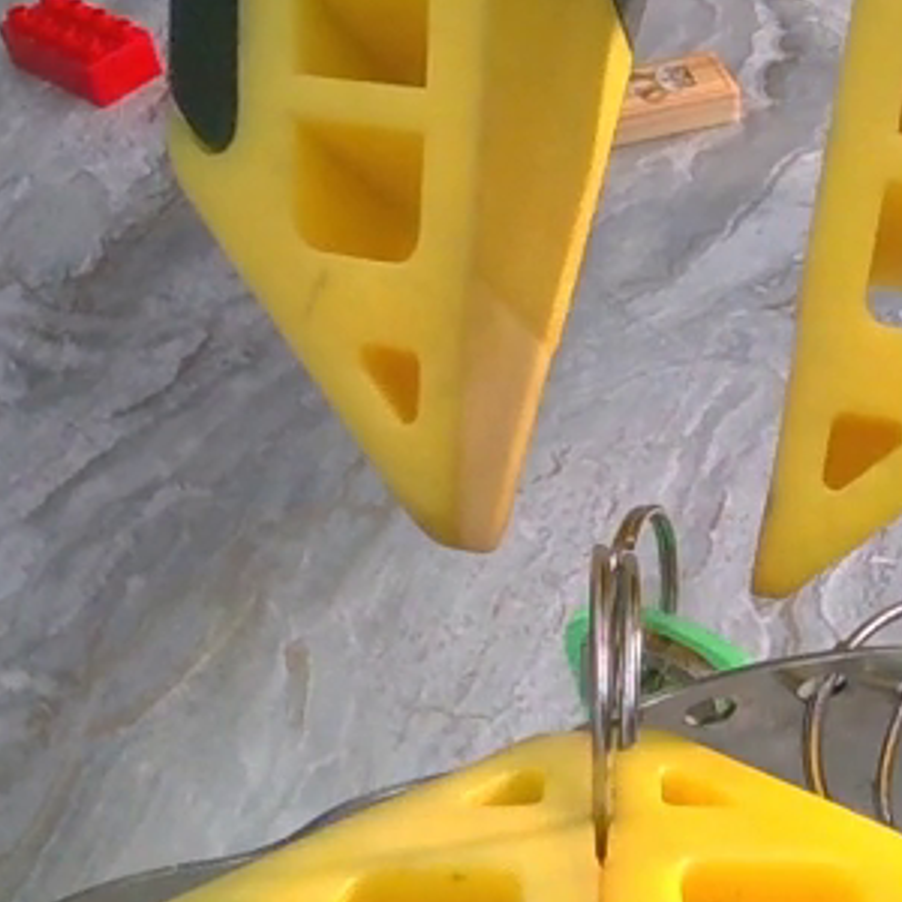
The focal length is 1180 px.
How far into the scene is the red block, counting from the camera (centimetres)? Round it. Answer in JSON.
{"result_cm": 46}
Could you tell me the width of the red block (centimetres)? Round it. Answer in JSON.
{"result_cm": 3}
